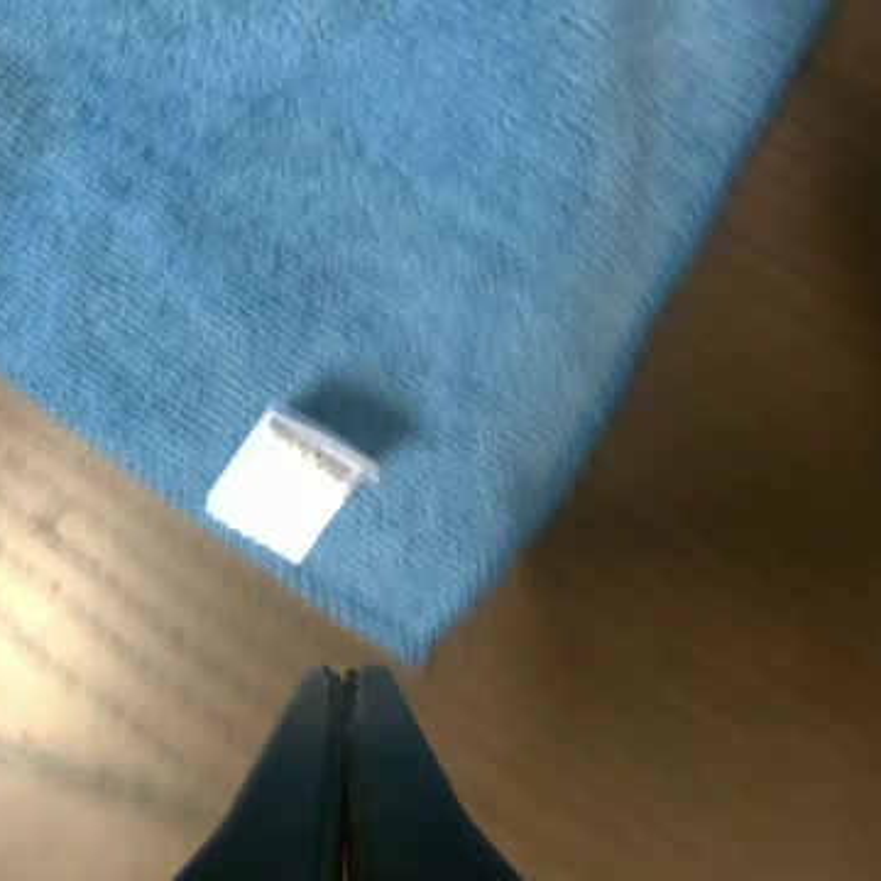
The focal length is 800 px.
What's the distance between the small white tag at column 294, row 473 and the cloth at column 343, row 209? Around 0.051 m.
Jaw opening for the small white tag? Approximately 0.022 m.
